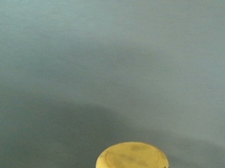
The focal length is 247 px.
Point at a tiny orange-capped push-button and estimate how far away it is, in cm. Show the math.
Position in the image: (132, 166)
Endpoints: (95, 165), (168, 165)
Size in the image = 168 - 95 = 73 px
Actual size ≈ 3.8 cm
Depth = focal length · actual size / size in the image = 247 · 3.8 / 73 = 12.9 cm
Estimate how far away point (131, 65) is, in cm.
23.3
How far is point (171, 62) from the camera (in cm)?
22.8
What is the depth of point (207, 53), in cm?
22.3
